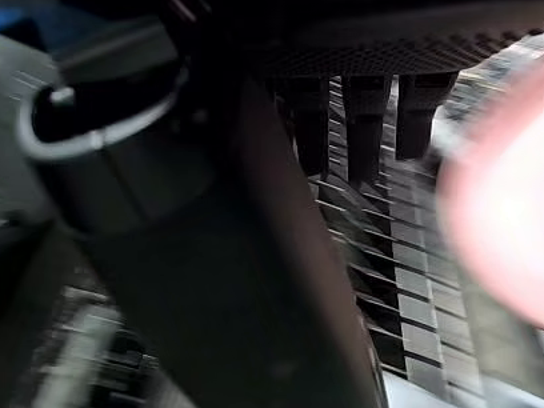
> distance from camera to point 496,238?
8.8 inches.
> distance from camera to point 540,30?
2.2 inches.
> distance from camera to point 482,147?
8.6 inches.
